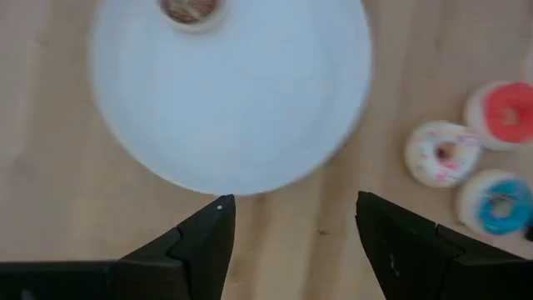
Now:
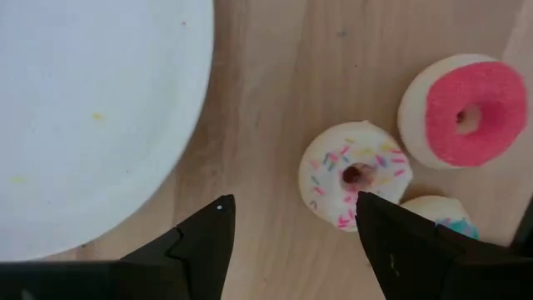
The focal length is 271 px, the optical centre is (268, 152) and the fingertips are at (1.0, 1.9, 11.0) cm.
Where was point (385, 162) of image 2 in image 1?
[462, 139]
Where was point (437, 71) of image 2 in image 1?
[483, 89]
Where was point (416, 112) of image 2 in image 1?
[475, 112]
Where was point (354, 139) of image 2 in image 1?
[441, 126]
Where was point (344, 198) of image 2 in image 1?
[439, 162]
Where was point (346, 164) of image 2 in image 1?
[439, 139]
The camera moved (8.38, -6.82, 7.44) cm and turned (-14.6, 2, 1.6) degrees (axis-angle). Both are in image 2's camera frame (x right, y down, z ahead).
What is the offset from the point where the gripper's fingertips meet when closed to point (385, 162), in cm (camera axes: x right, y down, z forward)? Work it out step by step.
In image 1: (462, 139)
Lens distortion: small
With the camera's turn undone = (462, 139) rotated by (14.6, -2, -1.6) degrees = (455, 63)
Shift in y = 63 - 162 = -99 px
Pixels from centre = 63 - 152 = -89 px
Depth = (focal length × move down - pixels from centre × move ahead) / shift = (271 × (-6.82) - (-89) × 7.44) / (-99) = (-1848.22 - (-662.16)) / (-99) = -1186.06 / (-99) = 12.0 cm
Right of the camera = (x - centre x) × depth / focal length = (385 - 268) × 12.0 / 271 = 5.2 cm
Down from the camera = (y - centre y) × depth / focal length = (162 - 152) × 12.0 / 271 = 0.4 cm
From the fingertips = (right, down, depth) - fingertips = (5.2, 0.4, 12.0) - (1.0, 1.9, 11.0) = (4.2, -1.5, 1.0) cm
Between the fingers? maybe
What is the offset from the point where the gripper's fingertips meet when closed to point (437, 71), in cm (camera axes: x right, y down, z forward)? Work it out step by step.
In image 1: (483, 89)
Lens distortion: small
With the camera's turn undone = (483, 89) rotated by (14.6, -2, -1.6) degrees = (486, 6)
Shift in y = 6 - 71 = -65 px
Pixels from centre = 6 - 152 = -146 px
Depth = (focal length × move down - pixels from centre × move ahead) / shift = (271 × (-6.82) - (-146) × 7.44) / (-65) = (-1848.22 - (-1086.24)) / (-65) = -761.98 / (-65) = 11.7 cm
Right of the camera = (x - centre x) × depth / focal length = (437 - 268) × 11.7 / 271 = 7.3 cm
Down from the camera = (y - centre y) × depth / focal length = (71 - 152) × 11.7 / 271 = -3.5 cm
From the fingertips = (right, down, depth) - fingertips = (7.3, -3.5, 11.7) - (1.0, 1.9, 11.0) = (6.3, -5.4, 0.7) cm
Between the fingers? no
